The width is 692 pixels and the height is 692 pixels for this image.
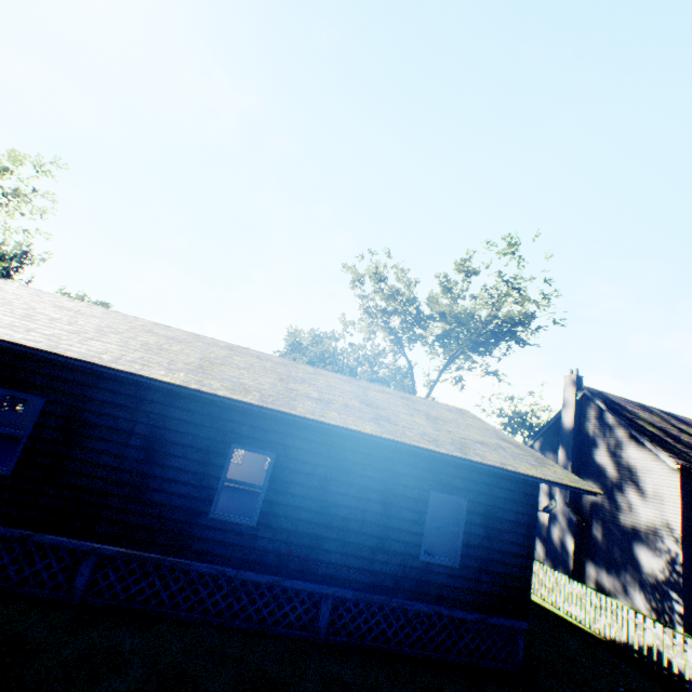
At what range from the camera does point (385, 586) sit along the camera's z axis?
8016 mm

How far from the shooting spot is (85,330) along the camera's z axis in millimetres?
8703

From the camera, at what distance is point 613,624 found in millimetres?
11562

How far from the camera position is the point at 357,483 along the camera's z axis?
8.38m

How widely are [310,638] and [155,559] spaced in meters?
3.74

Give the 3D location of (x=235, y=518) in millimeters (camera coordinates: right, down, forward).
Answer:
(-2462, 3832, 7688)

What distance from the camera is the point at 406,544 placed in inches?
327

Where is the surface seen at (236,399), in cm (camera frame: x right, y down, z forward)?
(-220, 107, 695)

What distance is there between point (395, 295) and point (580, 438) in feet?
54.7

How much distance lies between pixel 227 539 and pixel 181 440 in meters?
2.37

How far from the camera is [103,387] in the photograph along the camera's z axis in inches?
301

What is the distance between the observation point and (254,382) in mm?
8672

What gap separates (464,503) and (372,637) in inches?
150

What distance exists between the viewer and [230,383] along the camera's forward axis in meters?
7.93

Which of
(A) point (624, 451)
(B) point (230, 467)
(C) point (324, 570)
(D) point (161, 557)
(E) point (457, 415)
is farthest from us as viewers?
(A) point (624, 451)

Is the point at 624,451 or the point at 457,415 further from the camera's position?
the point at 624,451

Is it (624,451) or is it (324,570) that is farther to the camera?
(624,451)

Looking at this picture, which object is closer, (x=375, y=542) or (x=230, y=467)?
(x=375, y=542)

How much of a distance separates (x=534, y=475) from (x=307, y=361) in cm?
6737

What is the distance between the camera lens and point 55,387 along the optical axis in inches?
293

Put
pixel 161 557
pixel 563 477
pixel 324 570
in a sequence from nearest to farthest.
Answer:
1. pixel 161 557
2. pixel 324 570
3. pixel 563 477

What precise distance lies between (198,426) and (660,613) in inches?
861

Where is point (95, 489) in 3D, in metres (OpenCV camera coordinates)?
(-5.22, 2.99, 7.21)
